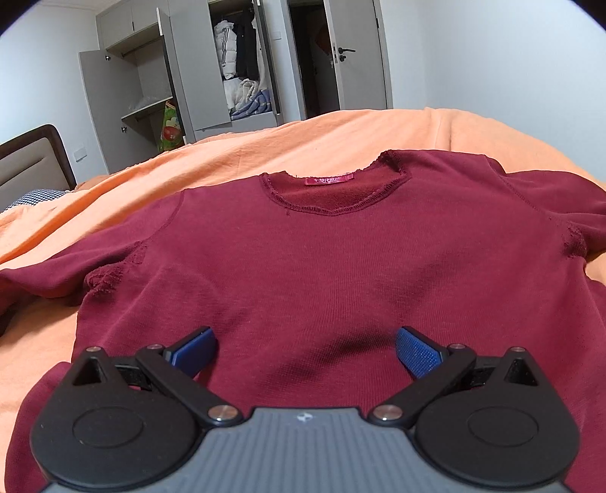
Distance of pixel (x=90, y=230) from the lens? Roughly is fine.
30 centimetres
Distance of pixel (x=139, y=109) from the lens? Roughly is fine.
241 centimetres
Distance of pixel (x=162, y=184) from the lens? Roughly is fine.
35 centimetres
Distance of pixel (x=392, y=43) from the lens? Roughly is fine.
208 centimetres
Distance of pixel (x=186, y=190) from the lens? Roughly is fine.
33 centimetres
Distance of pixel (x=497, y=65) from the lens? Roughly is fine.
121 centimetres
